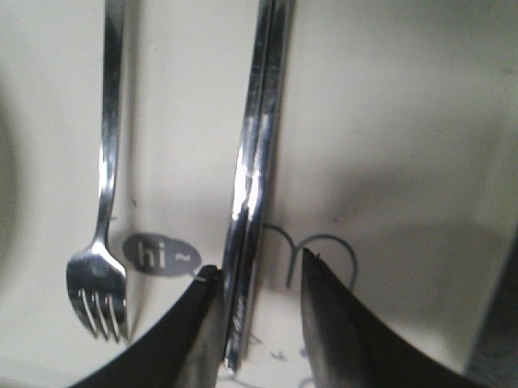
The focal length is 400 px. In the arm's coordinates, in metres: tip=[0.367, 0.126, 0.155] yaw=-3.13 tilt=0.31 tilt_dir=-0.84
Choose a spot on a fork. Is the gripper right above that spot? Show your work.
Fork: at (95, 276)
Going straight down, the gripper lands at: (282, 261)
Gap right in the picture ≈ -0.066 m
Gap up in the picture ≈ -0.003 m
Picture right, in the arm's axes = (cos(yaw), sin(yaw)) = (cos(-3.13), sin(-3.13)) = (-1.000, -0.012)
Picture up, in the arm's axes = (-sin(yaw), cos(yaw)) = (0.012, -1.000)
Move = gap right × picture right + gap up × picture up = -0.066 × (-1.000, -0.012) + (-0.003) × (0.012, -1.000) = (0.066, 0.004) m
Target = tip + move = (0.367, 0.126) + (0.066, 0.004) = (0.433, 0.130) m
Distance to move = √(0.066² + 0.004²) = 0.066 m
Lined up (within 0.02 m)? 0.066 ≥ 0.02, so no
